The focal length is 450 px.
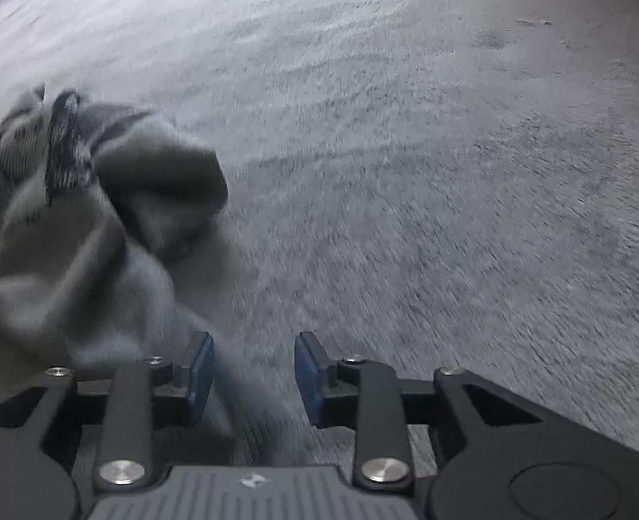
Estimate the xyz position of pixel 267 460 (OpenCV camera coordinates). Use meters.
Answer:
(-0.019, 0.081, 0.167)

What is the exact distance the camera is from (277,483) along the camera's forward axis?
57 millimetres

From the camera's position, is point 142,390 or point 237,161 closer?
point 142,390

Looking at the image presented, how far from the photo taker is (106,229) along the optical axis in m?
0.218

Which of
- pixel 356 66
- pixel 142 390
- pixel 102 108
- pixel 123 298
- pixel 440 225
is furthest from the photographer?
pixel 356 66

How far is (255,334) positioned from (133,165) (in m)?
0.130

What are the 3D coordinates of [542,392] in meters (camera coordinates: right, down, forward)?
(0.095, 0.055, 0.166)

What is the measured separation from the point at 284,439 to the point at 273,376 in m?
0.030

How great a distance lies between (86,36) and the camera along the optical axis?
542 millimetres

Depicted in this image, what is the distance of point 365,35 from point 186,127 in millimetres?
178

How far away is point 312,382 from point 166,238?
17.4 centimetres

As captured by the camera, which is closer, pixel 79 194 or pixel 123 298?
pixel 123 298

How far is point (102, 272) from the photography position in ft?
0.685

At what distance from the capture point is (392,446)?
0.219ft

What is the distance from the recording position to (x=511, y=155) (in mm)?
245

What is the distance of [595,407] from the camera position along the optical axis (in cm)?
15.5

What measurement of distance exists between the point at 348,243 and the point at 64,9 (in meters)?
0.901

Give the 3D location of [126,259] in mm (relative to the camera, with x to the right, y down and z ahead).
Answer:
(-99, 1, 217)

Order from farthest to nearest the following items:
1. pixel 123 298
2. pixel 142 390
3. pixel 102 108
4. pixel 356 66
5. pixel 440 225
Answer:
pixel 356 66 → pixel 102 108 → pixel 440 225 → pixel 123 298 → pixel 142 390

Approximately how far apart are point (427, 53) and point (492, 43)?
0.058 m

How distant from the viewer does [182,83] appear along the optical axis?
1.220ft

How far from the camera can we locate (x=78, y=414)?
0.257 ft

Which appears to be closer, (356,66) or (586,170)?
(586,170)
